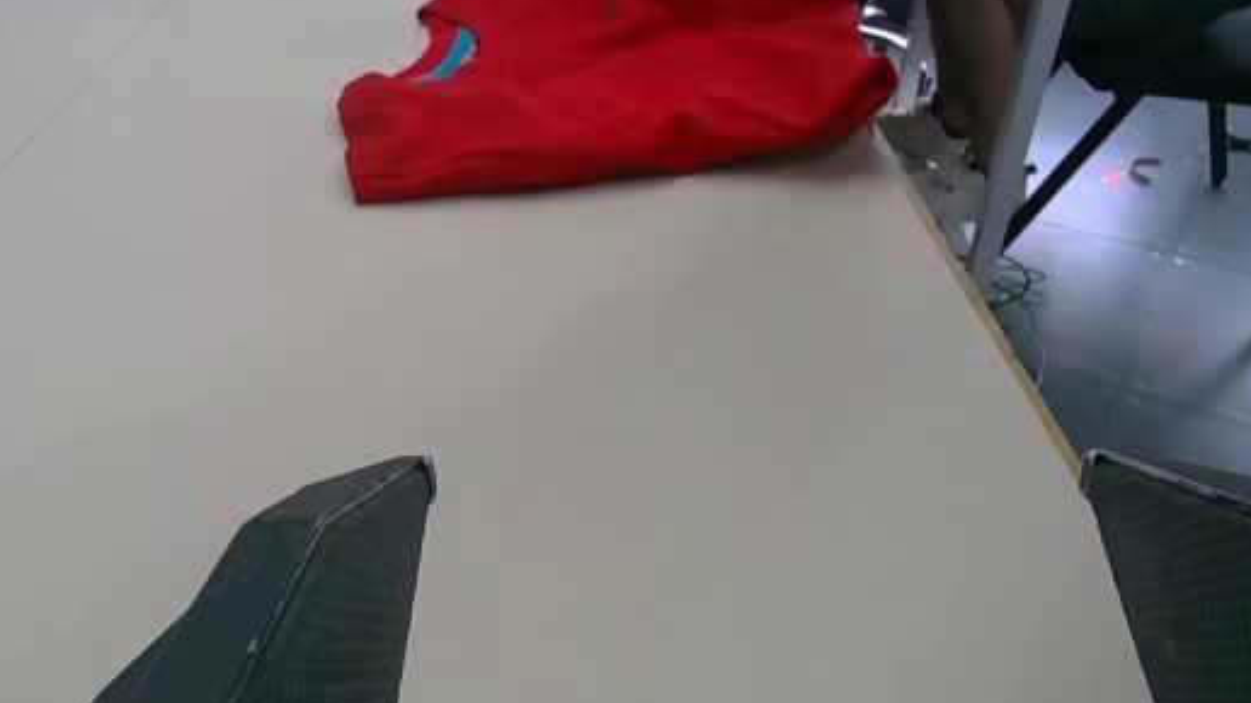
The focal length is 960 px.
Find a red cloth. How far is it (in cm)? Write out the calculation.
Position in the image: (684, 54)
Edges: (342, 92), (855, 35)
Size in pixels = sqrt((855 - 342)**2 + (92 - 35)**2) = 516 px
Physical size ~ 25.0 cm
Distance = focal length * physical size / size in pixels = 960 * 25.0 / 516 = 46.5 cm
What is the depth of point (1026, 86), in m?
1.032
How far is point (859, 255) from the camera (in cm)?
35.1
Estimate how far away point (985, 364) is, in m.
0.303
